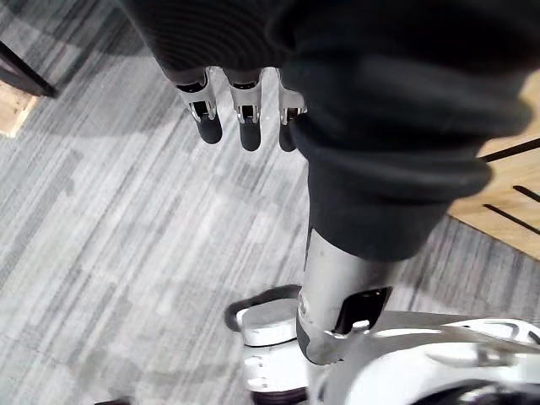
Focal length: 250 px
The point at x=499, y=309 is how far from the point at x=514, y=197?
Options: 63.7 cm | 131.0 cm | 31.0 cm
Answer:
31.0 cm
Tell which is farther away: the point at x=499, y=309 or the point at x=514, y=197.
Options: the point at x=499, y=309 | the point at x=514, y=197
Answer:
the point at x=499, y=309
please estimate depth for the point at x=127, y=200
Options: 38.8 cm | 123.2 cm | 57.0 cm | 83.8 cm
Answer:
57.0 cm
